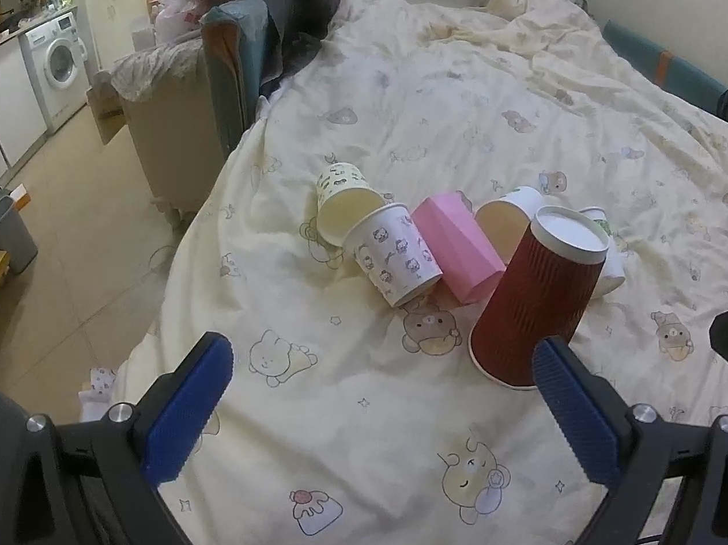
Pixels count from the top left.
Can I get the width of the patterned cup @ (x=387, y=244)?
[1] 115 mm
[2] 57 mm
2

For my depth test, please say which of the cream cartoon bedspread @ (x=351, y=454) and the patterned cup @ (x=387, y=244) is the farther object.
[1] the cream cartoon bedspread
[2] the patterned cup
2

